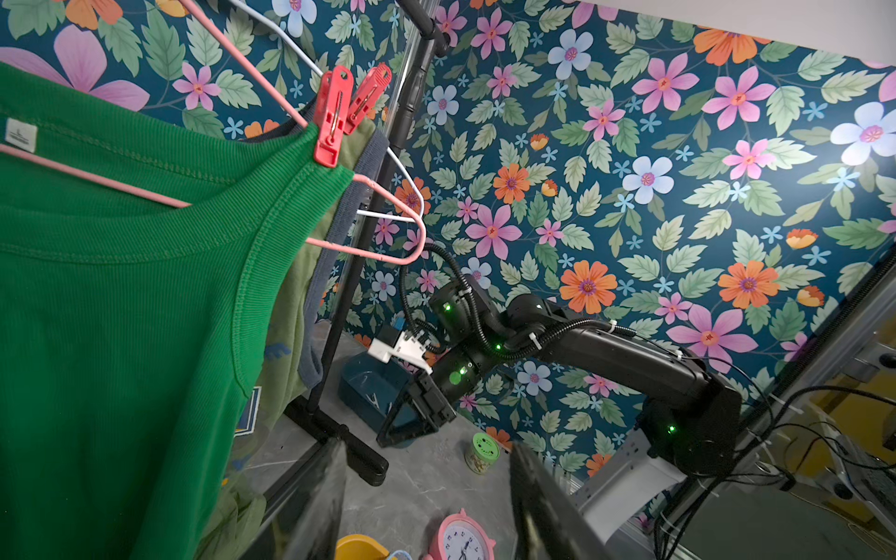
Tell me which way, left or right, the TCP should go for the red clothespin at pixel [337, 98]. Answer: Left, that's it.
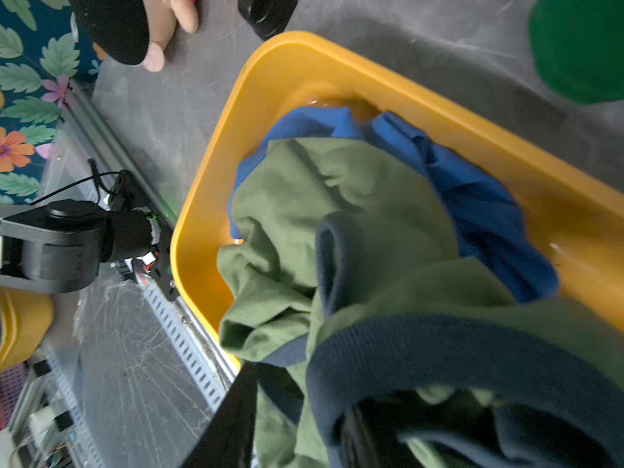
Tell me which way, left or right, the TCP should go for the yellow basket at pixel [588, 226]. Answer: Right, that's it.
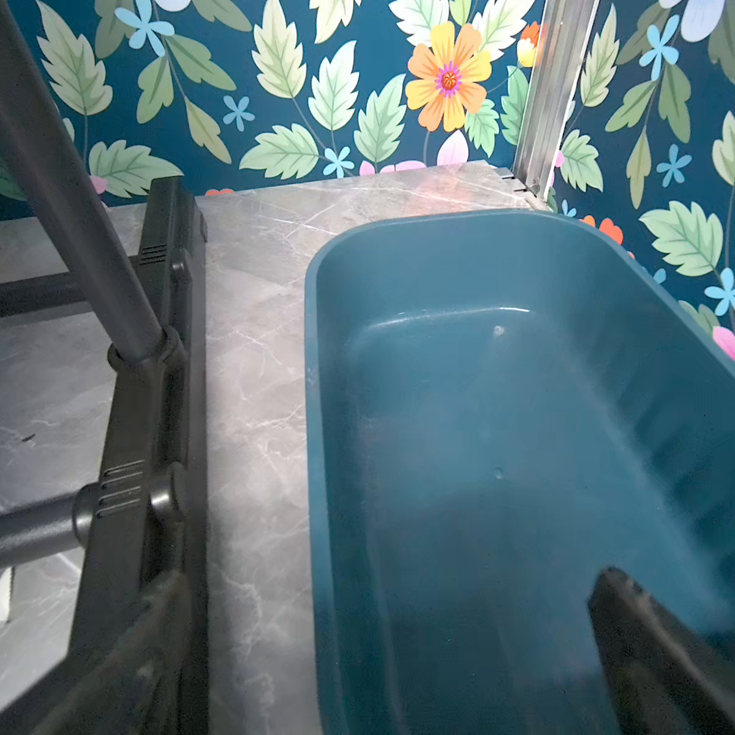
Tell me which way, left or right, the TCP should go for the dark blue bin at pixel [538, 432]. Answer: Right, that's it.
